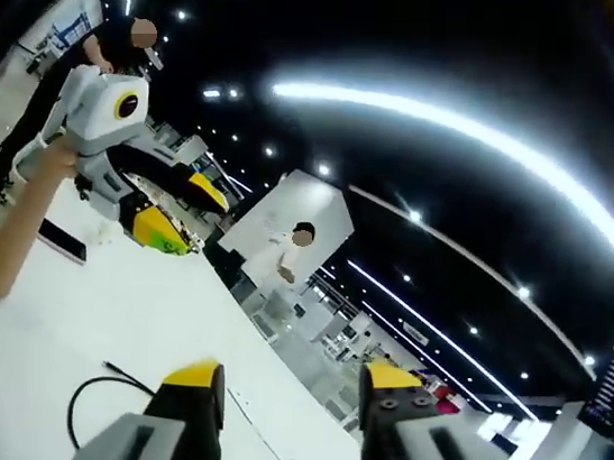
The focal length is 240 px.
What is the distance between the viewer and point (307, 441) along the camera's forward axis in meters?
0.50

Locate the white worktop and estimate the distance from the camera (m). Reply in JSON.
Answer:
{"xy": [97, 324], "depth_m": 0.275}

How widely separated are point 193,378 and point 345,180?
3.69 m

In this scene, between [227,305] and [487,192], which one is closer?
[227,305]

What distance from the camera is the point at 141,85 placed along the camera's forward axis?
0.493ft

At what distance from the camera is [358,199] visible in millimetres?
3948

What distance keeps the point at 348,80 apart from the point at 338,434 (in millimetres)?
2840

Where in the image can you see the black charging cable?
[104,377]

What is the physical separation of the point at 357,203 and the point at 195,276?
11.106 feet

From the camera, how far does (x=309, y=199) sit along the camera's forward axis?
140.67 inches

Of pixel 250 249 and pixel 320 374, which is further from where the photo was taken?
pixel 250 249

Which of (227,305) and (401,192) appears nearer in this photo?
(227,305)

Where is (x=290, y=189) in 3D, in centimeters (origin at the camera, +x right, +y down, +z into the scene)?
(-26.6, -66.2, 377.0)

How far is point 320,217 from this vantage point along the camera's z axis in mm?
3457

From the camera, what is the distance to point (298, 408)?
27.26 inches

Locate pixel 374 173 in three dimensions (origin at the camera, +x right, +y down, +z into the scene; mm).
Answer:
(925, -784, 3094)

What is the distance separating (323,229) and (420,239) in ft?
5.19

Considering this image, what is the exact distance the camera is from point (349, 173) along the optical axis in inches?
135.48

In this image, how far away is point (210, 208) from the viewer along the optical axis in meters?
0.22
